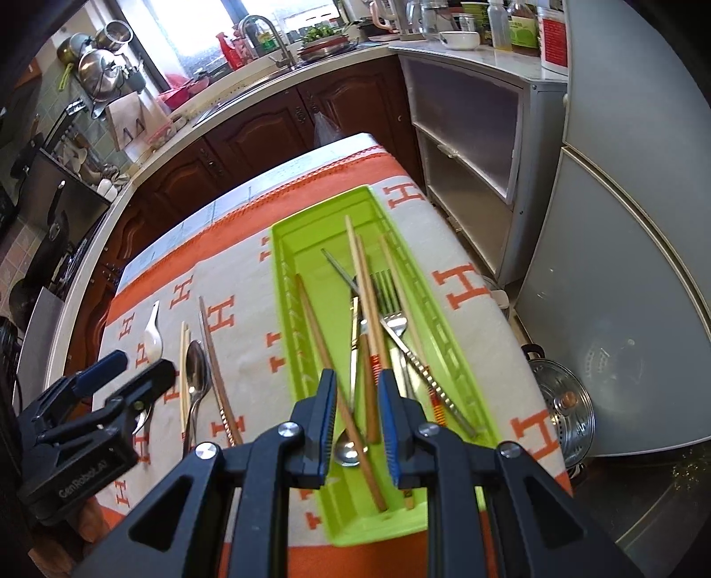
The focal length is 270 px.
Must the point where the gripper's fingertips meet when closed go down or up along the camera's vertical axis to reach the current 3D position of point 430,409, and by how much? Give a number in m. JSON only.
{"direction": "down", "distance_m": 0.040}

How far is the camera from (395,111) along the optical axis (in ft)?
2.738

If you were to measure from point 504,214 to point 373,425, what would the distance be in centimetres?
64.7

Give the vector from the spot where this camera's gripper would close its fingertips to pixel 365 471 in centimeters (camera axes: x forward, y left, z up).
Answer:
(3.6, -0.5, -7.8)

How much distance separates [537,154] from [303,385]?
57.4cm

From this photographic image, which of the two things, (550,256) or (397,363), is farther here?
(550,256)

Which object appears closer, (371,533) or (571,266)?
(371,533)

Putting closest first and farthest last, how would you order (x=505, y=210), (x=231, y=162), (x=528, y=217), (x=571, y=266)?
(x=571, y=266) < (x=528, y=217) < (x=505, y=210) < (x=231, y=162)

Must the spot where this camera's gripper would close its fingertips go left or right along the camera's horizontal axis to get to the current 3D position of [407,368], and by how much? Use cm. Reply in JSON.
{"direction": "right", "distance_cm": 3.9}

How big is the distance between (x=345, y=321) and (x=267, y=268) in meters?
0.133

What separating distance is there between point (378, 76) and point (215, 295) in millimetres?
921

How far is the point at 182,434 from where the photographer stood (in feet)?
0.759

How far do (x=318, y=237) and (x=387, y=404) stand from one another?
0.241 meters

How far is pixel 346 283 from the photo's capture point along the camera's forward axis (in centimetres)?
26.7

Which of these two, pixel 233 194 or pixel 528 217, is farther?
pixel 528 217

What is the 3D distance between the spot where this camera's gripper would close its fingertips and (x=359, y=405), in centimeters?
8.6

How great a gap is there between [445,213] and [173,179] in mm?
1121

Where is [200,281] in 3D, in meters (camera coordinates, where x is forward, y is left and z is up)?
(0.349, 0.227, 0.037)

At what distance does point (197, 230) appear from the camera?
44.0 cm

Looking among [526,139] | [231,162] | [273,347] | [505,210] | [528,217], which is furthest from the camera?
[231,162]

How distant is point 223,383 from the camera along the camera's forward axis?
0.253 metres

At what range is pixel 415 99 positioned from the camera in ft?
2.370

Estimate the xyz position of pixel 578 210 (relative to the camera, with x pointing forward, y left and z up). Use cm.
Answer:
(34.4, -39.8, 17.2)

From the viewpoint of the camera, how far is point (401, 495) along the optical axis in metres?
0.161

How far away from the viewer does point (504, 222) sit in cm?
62.6

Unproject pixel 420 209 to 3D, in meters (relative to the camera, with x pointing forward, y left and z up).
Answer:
(0.294, -0.074, 0.112)

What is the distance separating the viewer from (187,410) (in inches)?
9.70
